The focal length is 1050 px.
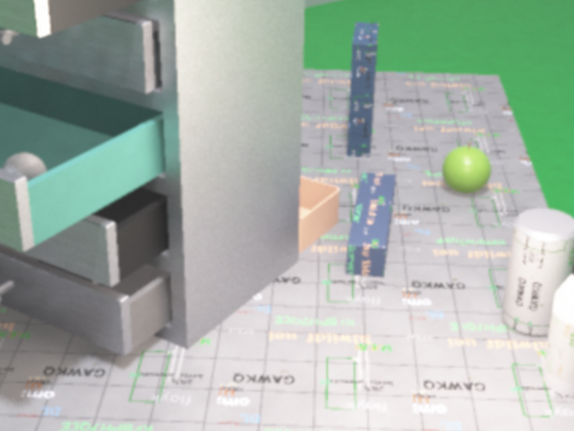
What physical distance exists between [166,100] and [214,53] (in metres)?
0.07

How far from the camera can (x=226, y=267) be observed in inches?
43.23

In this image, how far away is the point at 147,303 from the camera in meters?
1.04

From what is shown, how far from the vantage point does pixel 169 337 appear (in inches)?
42.69

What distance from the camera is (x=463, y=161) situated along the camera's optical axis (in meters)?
1.37

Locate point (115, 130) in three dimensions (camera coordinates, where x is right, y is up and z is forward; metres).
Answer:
(-0.173, 0.085, 1.066)

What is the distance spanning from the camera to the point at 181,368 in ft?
3.44

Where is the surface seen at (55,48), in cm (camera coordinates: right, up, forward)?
(-21.6, 15.6, 99.1)

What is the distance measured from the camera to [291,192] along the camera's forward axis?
1175mm

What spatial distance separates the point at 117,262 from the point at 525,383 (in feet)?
1.36

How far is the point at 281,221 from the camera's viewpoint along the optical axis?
3.847ft

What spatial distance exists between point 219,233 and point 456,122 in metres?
0.66

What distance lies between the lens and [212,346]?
1082 millimetres

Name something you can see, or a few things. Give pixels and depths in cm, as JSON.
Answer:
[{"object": "can", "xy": [538, 269], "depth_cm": 106.4}]
